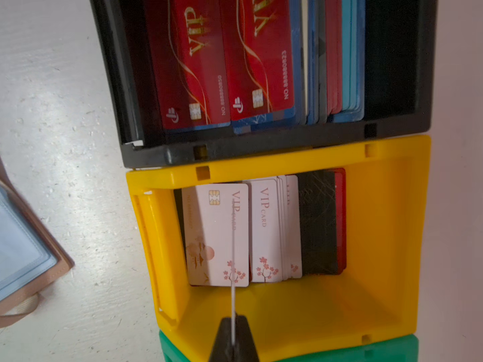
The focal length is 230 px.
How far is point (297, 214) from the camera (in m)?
0.188
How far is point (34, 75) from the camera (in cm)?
16.8
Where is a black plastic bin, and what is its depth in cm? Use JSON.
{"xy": [399, 21], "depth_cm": 12.6}
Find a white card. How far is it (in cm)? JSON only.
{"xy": [265, 215], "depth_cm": 18.7}
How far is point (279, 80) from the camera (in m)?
0.152
